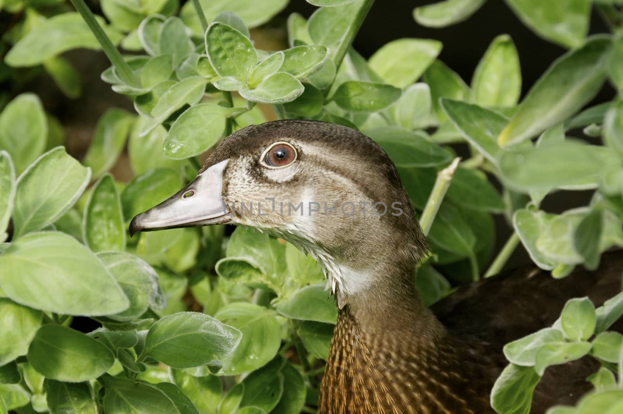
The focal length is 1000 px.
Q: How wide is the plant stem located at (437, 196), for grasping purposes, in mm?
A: 5 mm wide.
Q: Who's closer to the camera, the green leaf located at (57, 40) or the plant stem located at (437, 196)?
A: The plant stem is nearer.
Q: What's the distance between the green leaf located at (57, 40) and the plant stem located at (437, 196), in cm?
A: My estimate is 16.8 cm.
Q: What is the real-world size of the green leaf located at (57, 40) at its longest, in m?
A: Around 0.048 m long.
